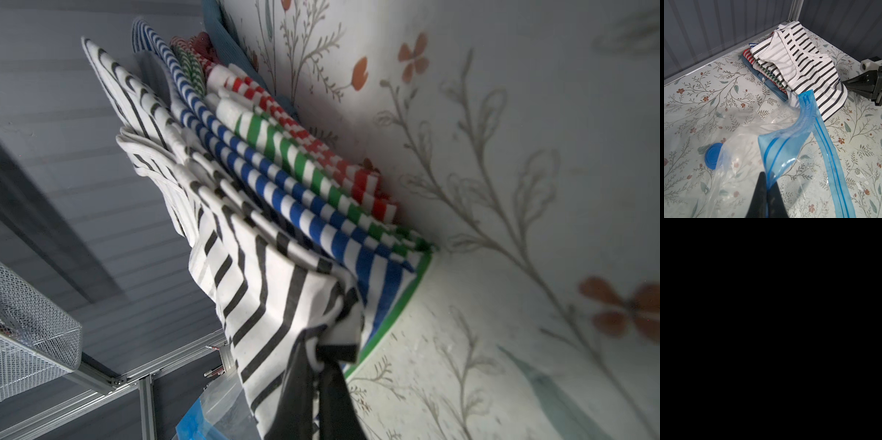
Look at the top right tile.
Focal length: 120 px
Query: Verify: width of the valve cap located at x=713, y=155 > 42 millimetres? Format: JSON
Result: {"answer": false}
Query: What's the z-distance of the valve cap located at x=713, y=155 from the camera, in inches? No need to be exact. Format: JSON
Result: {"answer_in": 10}
